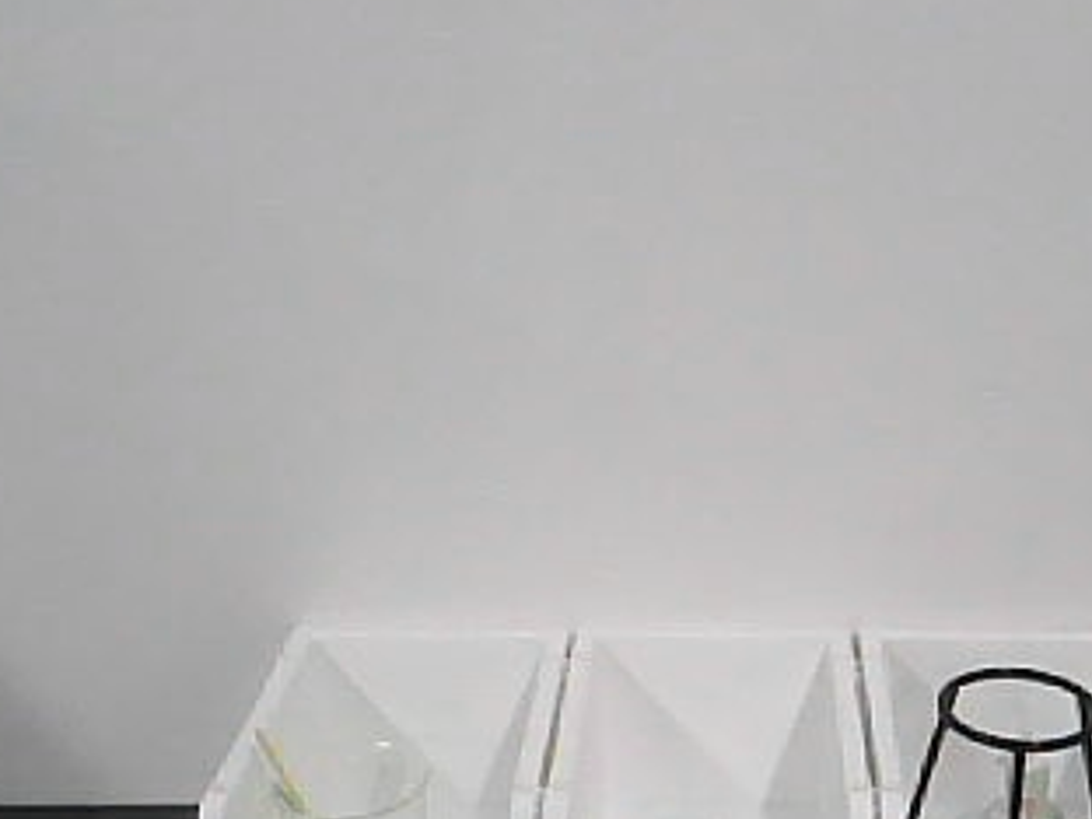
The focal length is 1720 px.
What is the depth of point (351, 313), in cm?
89.2
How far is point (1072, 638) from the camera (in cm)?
95.5
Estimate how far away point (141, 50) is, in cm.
84.8
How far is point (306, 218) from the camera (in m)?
0.875
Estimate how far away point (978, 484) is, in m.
0.929
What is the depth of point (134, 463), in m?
0.928
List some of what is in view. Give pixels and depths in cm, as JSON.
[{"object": "black wire tripod stand", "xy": [1072, 740], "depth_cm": 97.0}]
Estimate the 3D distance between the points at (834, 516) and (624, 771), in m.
0.192
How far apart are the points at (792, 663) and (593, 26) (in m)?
0.351
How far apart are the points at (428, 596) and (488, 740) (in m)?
0.090
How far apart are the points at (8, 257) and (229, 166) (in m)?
0.129
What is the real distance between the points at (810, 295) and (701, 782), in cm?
28.6
